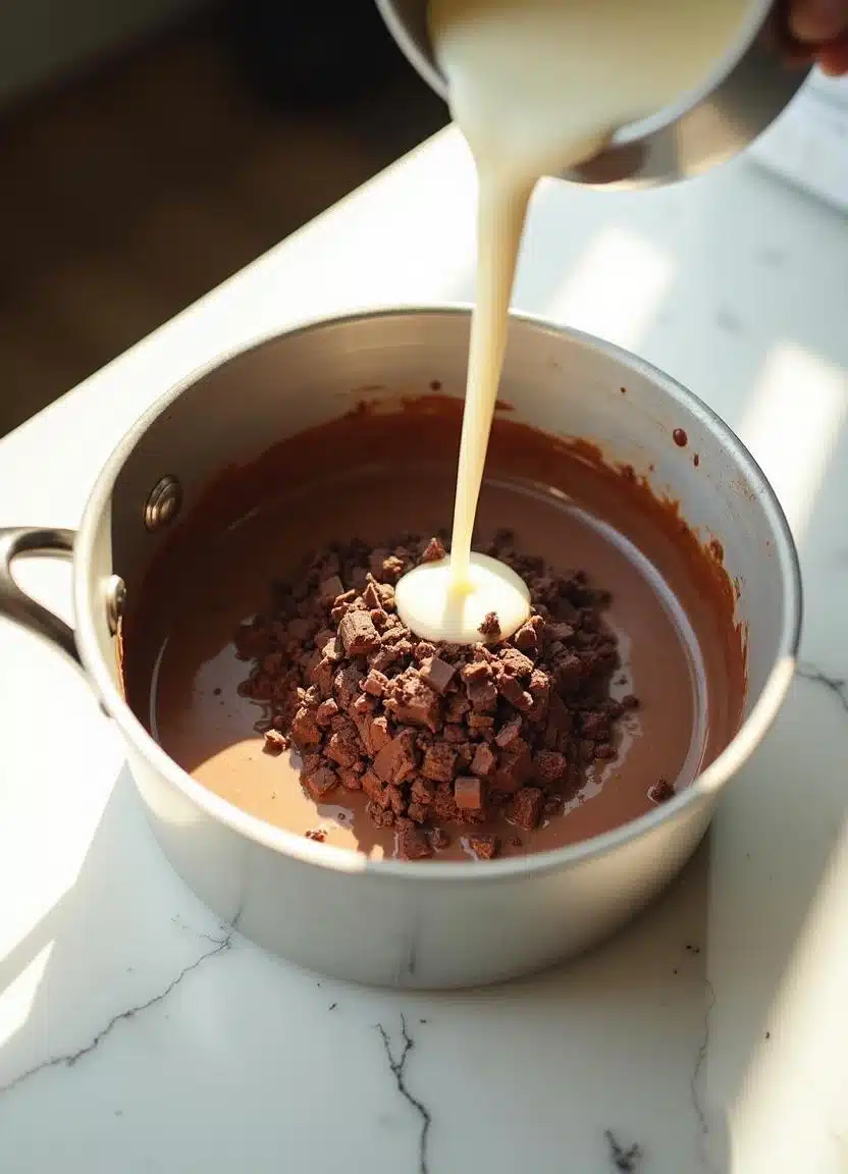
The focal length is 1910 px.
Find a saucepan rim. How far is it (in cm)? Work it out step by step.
Location: (443, 867)
Opposite edges: (78, 633), (795, 639)
Span in the image = √((795 − 78)² + (639 − 633)²) = 717 px
Actual span ≈ 20.0 cm
Distance = focal length × actual span ÷ span in the image = 1910 × 20.0 ÷ 717 = 53.3 cm
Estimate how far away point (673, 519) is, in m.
0.666
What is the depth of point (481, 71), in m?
0.571
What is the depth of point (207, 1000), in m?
0.581
